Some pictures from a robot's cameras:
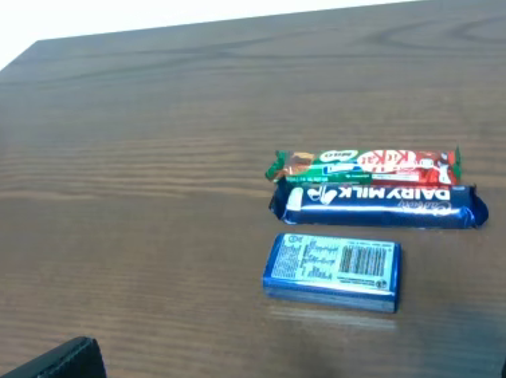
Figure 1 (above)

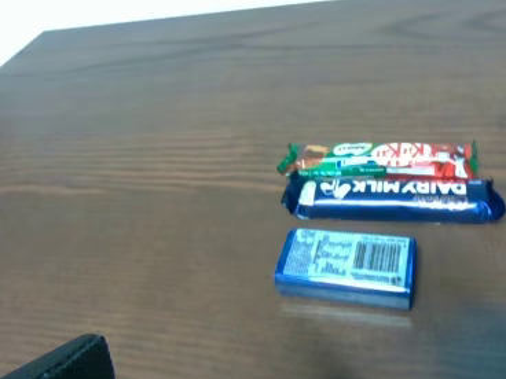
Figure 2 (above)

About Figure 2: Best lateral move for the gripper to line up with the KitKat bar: right.
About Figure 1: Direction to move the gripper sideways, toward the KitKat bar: right.
